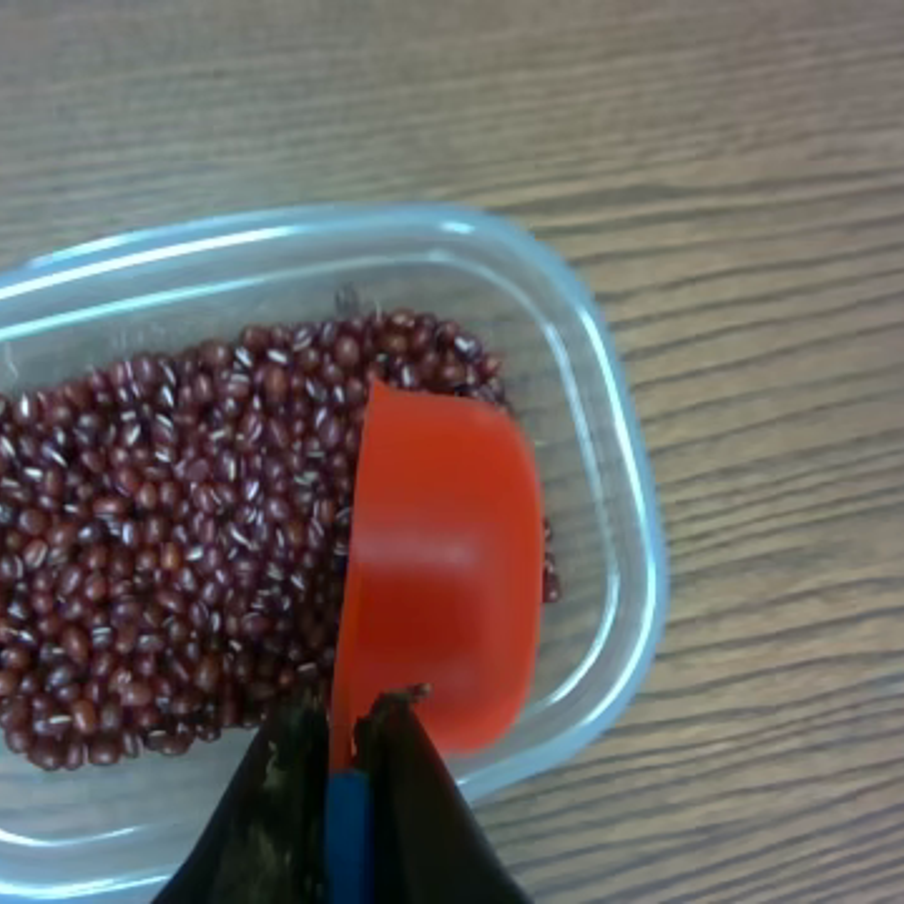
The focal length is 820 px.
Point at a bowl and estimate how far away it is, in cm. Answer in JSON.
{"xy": [187, 300], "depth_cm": 16.8}
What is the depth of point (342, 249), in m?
0.164
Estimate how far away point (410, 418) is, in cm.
13.4
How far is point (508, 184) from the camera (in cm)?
24.3
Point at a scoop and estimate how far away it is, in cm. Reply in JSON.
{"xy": [443, 556], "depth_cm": 12.0}
